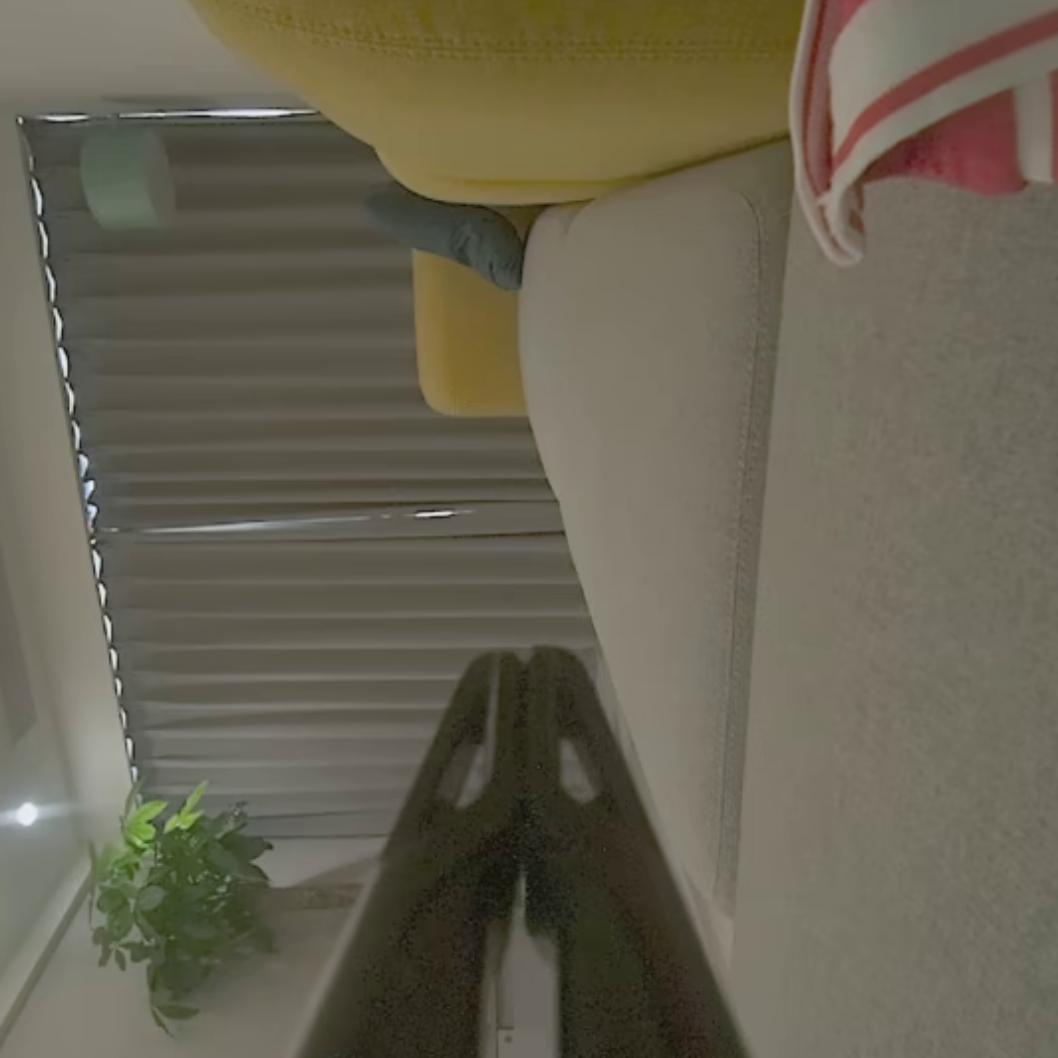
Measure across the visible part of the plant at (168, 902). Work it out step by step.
True size ≈ 71.0 cm
Endpoints: (100, 958), (249, 836)
Size in pixels = √((249 − 100)² + (958 − 836)²) = 193 px
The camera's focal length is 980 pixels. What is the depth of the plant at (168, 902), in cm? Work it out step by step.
Distance from the camera = focal length × true size ÷ size in pixels = 980 × 71.0 ÷ 193 = 360.5 cm
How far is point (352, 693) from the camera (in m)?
4.216
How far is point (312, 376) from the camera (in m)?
3.759
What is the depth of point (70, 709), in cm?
417.0
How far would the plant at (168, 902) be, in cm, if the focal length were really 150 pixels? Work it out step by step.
Distance from the camera = focal length × true size ÷ size in pixels = 150 × 71.0 ÷ 193 = 55.2 cm
